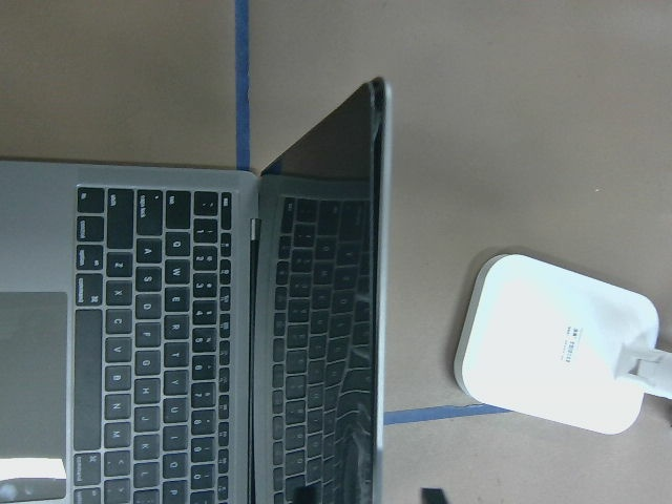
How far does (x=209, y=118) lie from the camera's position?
0.350 m

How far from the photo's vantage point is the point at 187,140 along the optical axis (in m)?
0.347

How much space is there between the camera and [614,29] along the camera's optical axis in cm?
42.7

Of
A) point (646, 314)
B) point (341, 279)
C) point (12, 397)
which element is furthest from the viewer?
point (646, 314)

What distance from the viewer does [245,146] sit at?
1.166 feet

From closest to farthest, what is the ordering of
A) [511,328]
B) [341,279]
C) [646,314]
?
[341,279]
[511,328]
[646,314]

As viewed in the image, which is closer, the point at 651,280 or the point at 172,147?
the point at 172,147

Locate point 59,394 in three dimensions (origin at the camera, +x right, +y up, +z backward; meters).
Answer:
(-0.183, -0.092, -0.322)

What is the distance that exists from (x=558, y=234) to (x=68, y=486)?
41.3 cm

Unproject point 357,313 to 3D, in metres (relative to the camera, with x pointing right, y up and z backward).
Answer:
(0.007, -0.021, -0.174)

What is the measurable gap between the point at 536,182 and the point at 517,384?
167 mm

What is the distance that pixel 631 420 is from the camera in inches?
16.24

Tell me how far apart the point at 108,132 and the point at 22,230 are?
8.5 cm

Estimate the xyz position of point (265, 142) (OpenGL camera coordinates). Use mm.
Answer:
(-52, 83, -359)

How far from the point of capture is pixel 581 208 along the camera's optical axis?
0.419 m

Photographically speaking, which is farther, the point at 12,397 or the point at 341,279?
the point at 12,397

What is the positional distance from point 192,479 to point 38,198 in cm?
21.7

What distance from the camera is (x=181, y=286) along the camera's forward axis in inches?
13.40

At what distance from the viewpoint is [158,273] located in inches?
13.24

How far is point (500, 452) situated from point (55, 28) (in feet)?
1.501

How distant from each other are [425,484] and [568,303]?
185 mm

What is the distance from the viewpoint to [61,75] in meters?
0.328

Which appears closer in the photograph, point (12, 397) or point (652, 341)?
point (12, 397)
